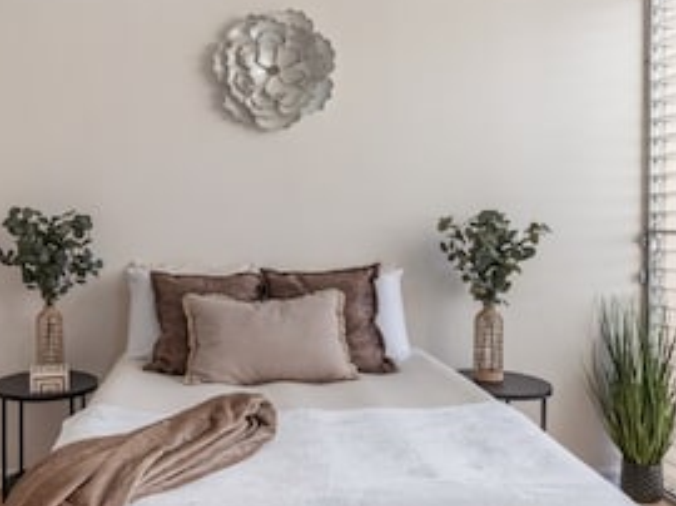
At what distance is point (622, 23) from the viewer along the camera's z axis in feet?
13.4

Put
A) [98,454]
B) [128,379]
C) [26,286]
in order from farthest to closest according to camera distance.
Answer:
[26,286] > [128,379] > [98,454]

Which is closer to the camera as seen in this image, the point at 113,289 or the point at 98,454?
the point at 98,454

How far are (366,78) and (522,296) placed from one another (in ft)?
4.30

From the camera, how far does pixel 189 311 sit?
308 cm

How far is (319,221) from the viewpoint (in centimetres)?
377

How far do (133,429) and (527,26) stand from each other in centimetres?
284

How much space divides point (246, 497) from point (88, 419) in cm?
74

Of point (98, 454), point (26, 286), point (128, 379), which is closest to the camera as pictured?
point (98, 454)

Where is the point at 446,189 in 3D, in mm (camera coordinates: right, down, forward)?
(491, -313, 3907)

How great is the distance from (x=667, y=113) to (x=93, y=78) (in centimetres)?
277

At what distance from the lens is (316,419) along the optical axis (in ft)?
7.89

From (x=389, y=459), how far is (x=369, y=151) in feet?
6.71

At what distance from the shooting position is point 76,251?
3.30m

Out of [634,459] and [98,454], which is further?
[634,459]

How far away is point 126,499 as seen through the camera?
1.61 meters

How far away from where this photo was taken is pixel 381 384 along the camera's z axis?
300cm

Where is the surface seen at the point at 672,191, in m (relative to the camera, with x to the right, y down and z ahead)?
(1.53, -0.30, 4.05)

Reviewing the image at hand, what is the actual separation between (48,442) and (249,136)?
5.86 feet

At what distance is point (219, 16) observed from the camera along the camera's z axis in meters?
3.64

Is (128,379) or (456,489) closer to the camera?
(456,489)

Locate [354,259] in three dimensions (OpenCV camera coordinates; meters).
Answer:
(0.05, 0.03, 3.82)

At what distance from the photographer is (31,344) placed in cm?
350
